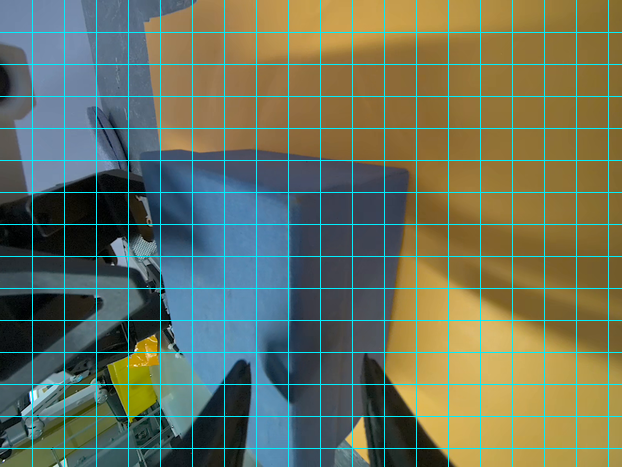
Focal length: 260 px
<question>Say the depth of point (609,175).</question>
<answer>8.0cm</answer>
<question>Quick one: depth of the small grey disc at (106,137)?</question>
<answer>44.4cm</answer>
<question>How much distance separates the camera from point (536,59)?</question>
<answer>8.3cm</answer>
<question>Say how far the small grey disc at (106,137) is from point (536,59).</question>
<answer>57.1cm</answer>
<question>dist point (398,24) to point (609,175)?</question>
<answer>8.8cm</answer>
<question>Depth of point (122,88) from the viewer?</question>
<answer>38.6cm</answer>
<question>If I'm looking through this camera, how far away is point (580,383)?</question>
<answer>9.8cm</answer>
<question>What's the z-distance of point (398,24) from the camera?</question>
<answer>10.7cm</answer>
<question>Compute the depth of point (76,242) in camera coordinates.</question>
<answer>16.3cm</answer>
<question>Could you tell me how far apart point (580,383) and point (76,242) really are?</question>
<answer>25.9cm</answer>
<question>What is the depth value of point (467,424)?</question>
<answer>13.2cm</answer>
